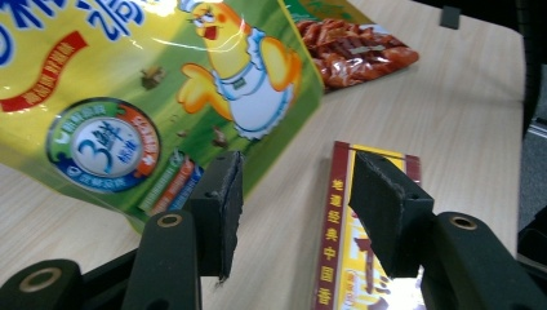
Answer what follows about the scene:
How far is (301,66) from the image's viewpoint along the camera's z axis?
6.25 inches

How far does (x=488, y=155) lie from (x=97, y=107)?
0.265 meters

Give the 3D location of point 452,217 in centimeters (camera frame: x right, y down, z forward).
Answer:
(4.4, 1.5, 6.9)

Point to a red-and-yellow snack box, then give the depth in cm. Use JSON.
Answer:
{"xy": [342, 257], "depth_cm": 14.9}

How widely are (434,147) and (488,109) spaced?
78mm

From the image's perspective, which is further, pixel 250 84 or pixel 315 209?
pixel 315 209

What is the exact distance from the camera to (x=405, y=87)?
26.2 cm

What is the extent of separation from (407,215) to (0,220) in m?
0.239

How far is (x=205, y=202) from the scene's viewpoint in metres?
0.070

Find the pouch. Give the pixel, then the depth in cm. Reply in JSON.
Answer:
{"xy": [128, 83], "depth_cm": 11.7}

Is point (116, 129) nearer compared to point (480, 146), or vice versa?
point (116, 129)

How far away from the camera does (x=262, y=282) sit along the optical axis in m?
0.165

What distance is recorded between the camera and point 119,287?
0.062 m

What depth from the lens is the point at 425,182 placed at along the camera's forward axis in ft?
0.672

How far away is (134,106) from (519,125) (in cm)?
29.6

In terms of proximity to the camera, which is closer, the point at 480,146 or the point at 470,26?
the point at 480,146

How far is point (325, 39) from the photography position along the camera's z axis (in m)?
0.281

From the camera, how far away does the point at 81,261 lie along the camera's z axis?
0.168m

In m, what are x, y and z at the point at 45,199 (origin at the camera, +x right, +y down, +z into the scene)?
(-0.155, 0.030, 0.189)
